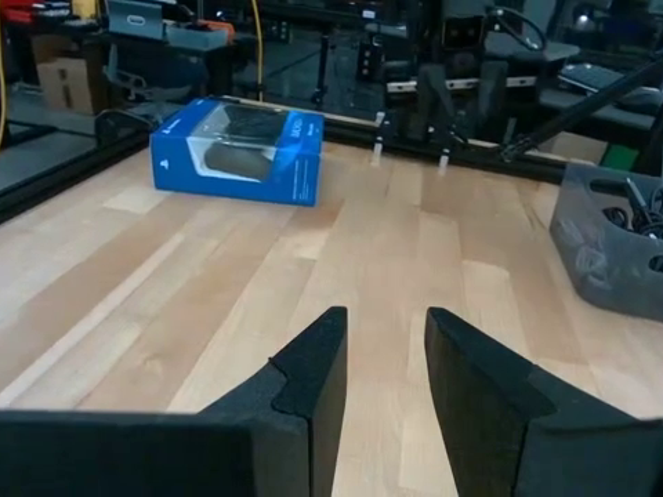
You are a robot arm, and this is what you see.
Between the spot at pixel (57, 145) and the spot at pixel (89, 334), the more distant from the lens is the spot at pixel (57, 145).
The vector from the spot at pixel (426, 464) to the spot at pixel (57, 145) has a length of 3347 mm.
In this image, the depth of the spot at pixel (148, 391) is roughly 280 mm.
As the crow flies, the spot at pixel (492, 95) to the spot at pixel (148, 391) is 453 mm.
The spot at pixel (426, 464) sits 256 mm from the camera.
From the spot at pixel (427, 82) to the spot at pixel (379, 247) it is 204 mm.
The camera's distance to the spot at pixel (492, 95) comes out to 501 mm.
